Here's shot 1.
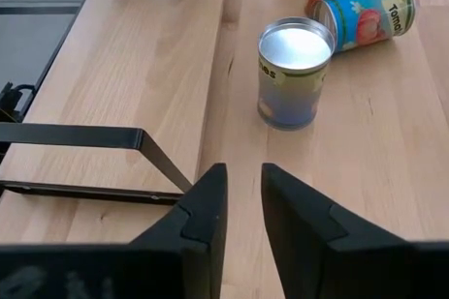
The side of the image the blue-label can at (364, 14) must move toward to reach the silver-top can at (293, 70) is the left.
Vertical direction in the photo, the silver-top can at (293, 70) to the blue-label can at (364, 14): up.
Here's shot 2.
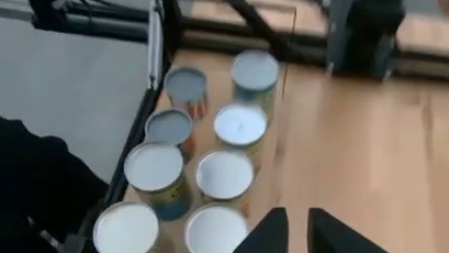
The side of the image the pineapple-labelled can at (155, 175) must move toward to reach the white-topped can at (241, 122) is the right.
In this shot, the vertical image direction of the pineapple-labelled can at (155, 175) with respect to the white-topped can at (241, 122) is down.
